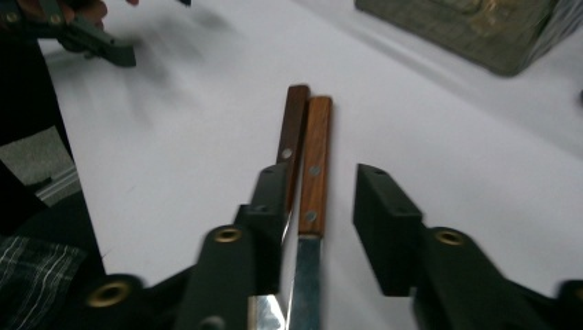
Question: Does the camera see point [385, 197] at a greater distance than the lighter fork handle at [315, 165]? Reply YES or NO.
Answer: NO

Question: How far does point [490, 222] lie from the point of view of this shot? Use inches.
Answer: 5.5 in

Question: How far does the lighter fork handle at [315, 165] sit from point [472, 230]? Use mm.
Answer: 83 mm

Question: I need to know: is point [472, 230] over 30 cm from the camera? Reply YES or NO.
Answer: NO

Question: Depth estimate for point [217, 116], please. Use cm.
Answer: 22.5 cm

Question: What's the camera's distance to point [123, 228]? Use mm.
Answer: 186 mm

